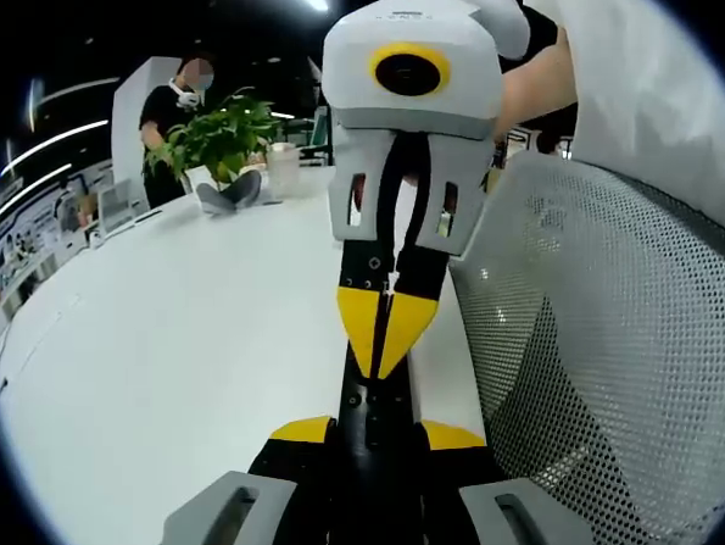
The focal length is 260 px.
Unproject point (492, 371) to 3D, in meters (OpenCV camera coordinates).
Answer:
(0.094, 0.071, 0.160)

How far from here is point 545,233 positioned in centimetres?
17.0

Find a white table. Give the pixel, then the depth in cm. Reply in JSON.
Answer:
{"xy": [184, 344], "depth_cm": 17.2}

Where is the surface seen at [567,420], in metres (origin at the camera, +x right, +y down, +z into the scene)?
(0.114, 0.081, 0.092)

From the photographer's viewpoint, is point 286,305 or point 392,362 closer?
point 392,362

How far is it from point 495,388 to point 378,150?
6.54 inches

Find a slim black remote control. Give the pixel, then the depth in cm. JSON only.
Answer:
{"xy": [374, 405], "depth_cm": 11.3}

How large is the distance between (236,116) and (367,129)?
23.54 inches

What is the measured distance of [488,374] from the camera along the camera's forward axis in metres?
0.16

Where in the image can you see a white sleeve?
(635, 88)

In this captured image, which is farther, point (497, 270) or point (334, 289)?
point (334, 289)

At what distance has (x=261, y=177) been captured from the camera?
0.62 metres

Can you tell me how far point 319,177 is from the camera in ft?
3.22

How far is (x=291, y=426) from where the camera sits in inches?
3.43

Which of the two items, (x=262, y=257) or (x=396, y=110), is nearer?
(x=396, y=110)

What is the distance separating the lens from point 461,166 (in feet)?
0.34

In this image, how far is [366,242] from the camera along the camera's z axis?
0.376 feet

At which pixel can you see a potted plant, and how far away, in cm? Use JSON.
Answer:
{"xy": [215, 137], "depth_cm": 48.7}

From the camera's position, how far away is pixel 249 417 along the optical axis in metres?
0.12

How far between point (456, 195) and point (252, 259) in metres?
0.27

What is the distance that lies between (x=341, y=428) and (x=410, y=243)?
0.09 metres
